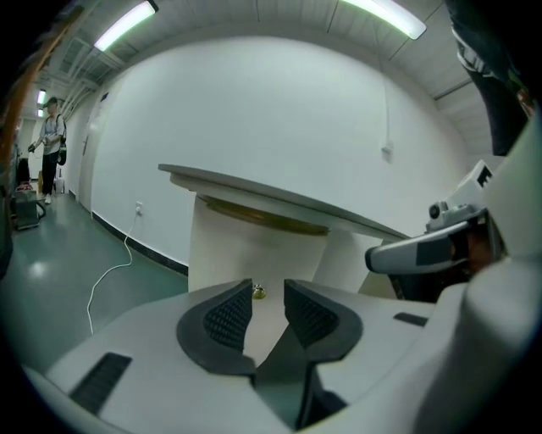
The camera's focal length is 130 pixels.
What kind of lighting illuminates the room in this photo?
The room is illuminated by bright, elongated artificial lights mounted overhead.
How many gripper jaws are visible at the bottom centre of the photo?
Two jaws
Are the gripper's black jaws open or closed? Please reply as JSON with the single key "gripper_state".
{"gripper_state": "open"}
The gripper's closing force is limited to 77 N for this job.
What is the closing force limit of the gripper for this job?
The closing force of the gripper is limited to 77 N.
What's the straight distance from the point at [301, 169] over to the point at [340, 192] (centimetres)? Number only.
29.1
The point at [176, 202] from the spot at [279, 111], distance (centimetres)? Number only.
93.8
